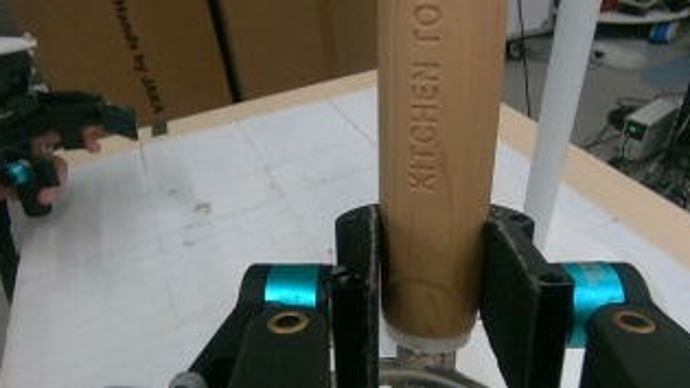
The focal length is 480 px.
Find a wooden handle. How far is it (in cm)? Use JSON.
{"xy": [443, 3], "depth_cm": 8.2}
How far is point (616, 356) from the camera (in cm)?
5.9
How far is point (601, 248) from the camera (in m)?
0.390
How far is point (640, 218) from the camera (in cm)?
46.1
